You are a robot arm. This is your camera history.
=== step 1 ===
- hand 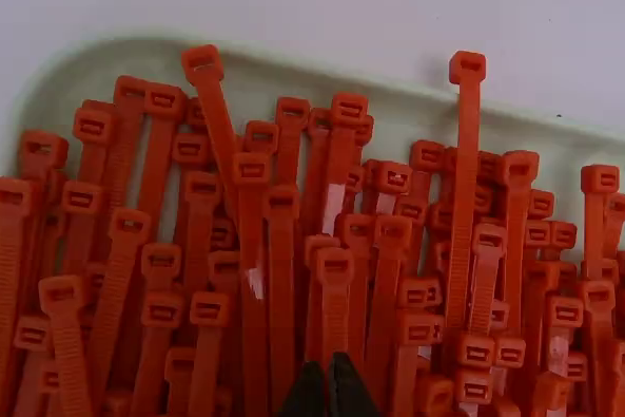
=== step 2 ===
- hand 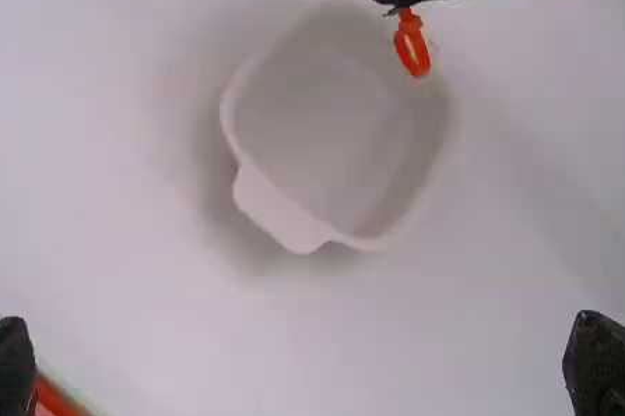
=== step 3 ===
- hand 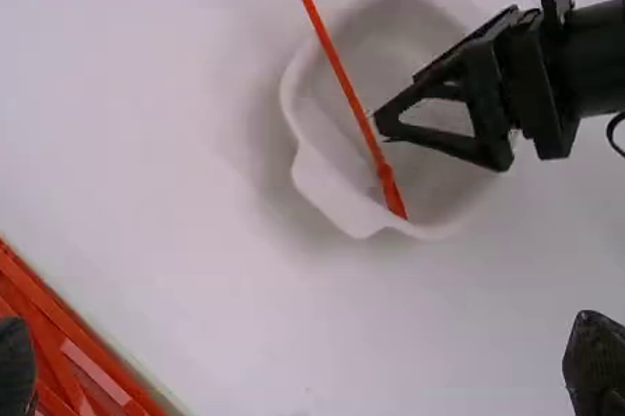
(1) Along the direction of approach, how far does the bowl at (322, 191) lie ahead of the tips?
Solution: ~18.3 centimeters
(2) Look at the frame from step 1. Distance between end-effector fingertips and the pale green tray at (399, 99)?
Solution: ~7.8 centimeters
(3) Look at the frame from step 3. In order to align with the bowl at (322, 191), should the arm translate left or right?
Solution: Right
